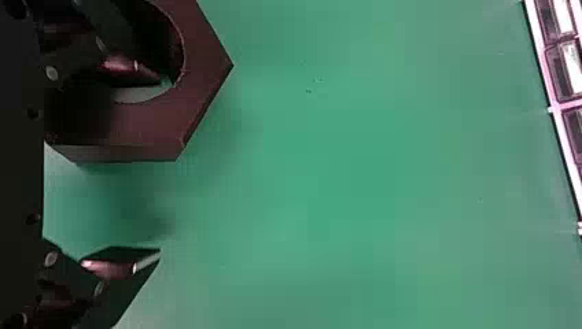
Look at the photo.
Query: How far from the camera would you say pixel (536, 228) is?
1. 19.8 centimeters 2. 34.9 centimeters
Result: 2. 34.9 centimeters
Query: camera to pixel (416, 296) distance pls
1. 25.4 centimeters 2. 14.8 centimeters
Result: 1. 25.4 centimeters
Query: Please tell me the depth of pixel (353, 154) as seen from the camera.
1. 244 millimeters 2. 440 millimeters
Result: 1. 244 millimeters
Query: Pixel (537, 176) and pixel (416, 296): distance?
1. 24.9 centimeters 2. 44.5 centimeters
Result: 1. 24.9 centimeters
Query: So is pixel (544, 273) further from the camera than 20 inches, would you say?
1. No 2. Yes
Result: 1. No
